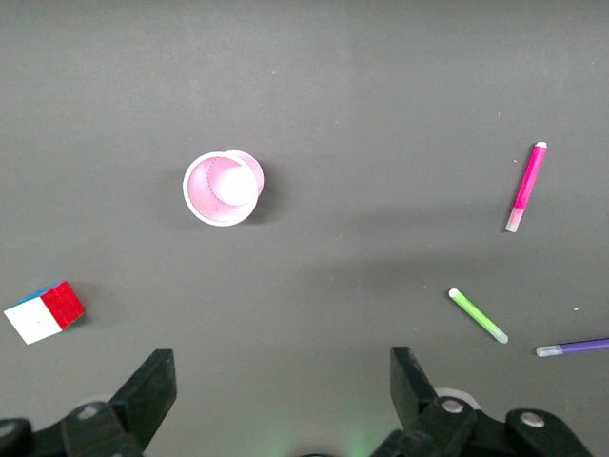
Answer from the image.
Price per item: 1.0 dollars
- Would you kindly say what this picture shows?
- It shows a pink cup, a colourful cube and three marker-like sticks on a grey surface, with a black gripper at the bottom edge.
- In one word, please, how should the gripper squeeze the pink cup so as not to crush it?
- Gently
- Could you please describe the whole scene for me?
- A plain grey surface holds a pink cup, a cube with white, red and blue faces, and three slim marker-like sticks in pink, green and purple. The cup and cube are towards the left, while the three sticks are towards the right. Two black gripper fingers reach in from the bottom edge.
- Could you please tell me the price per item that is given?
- The price per item is 1.0 dollars.
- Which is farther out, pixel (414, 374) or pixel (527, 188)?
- pixel (527, 188)
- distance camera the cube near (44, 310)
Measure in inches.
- approximately 20.8 inches
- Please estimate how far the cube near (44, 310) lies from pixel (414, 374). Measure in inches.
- approximately 22.9 inches
